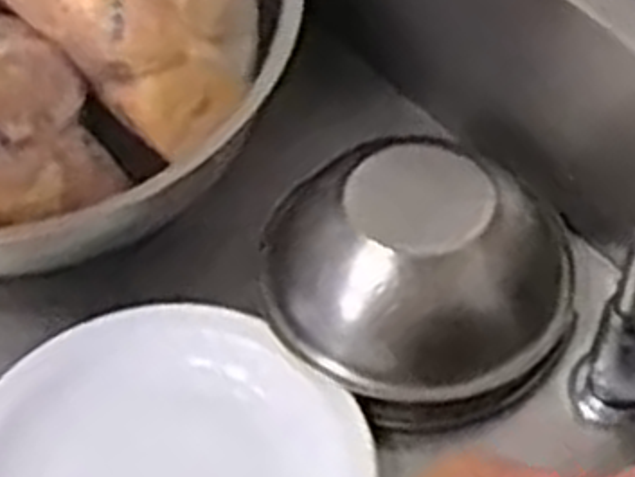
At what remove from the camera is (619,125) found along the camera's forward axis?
0.699 metres

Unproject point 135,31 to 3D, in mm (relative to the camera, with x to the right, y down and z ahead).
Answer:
(-86, -98, 660)

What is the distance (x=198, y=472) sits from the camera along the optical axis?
64.2 centimetres

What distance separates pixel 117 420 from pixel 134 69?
16.8 cm

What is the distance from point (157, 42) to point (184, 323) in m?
0.136

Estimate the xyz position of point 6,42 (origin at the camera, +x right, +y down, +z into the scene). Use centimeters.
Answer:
(-14.7, -9.3, 66.4)

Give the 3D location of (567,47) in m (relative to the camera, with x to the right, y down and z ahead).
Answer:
(0.127, -0.097, 0.699)

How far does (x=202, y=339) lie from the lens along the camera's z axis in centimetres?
65.1

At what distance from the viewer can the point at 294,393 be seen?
647mm

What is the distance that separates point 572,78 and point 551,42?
0.071 ft

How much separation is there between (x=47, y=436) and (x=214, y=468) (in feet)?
0.256

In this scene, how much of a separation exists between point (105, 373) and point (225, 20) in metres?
0.185

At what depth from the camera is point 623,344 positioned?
59.7 centimetres

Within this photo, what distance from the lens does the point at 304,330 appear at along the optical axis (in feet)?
2.148

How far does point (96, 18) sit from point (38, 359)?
0.161 meters

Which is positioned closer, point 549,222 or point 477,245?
point 477,245

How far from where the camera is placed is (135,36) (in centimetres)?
66.1

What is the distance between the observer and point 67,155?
0.657m

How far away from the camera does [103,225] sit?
645 millimetres
